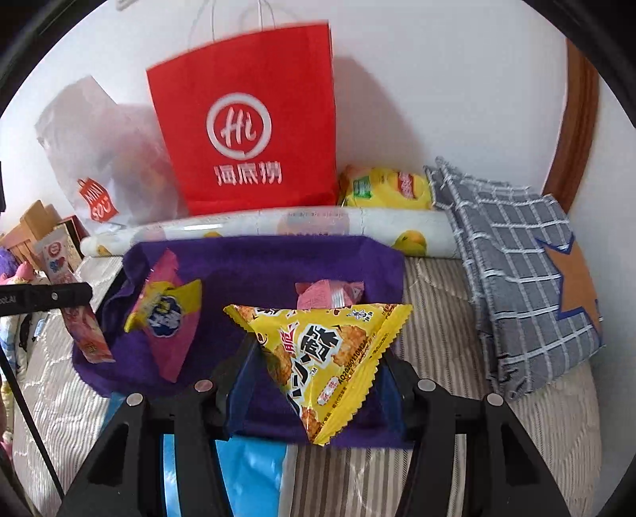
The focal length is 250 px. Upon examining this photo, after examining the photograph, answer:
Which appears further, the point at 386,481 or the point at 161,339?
the point at 161,339

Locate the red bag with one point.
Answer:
[247, 119]

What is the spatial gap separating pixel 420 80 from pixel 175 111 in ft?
1.13

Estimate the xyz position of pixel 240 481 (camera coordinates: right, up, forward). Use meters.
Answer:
(-0.043, -0.117, 0.099)

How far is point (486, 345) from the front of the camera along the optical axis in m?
0.19

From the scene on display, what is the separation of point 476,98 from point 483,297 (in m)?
0.32

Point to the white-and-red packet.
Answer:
(80,318)

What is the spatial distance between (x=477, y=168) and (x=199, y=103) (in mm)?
451

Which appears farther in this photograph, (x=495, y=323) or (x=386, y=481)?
(x=495, y=323)

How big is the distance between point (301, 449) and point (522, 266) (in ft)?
1.02

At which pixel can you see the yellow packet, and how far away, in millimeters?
(326, 358), 96 millimeters

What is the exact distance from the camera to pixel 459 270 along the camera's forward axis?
282mm

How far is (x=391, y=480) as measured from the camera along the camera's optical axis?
0.14 metres

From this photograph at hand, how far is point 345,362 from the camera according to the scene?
0.10 meters

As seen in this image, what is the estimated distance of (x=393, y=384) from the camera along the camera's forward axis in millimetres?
81

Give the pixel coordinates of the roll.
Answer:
[278,228]

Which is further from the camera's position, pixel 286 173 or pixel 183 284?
pixel 286 173

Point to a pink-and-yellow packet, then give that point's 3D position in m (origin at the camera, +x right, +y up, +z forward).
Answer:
(167,314), at (-0.133, -0.034, 0.191)

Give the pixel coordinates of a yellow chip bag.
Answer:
(386, 188)

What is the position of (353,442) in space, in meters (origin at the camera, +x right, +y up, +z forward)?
(0.027, -0.112, 0.137)

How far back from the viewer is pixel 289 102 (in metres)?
0.21

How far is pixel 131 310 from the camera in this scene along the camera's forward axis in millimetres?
253

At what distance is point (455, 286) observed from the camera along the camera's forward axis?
0.868 feet
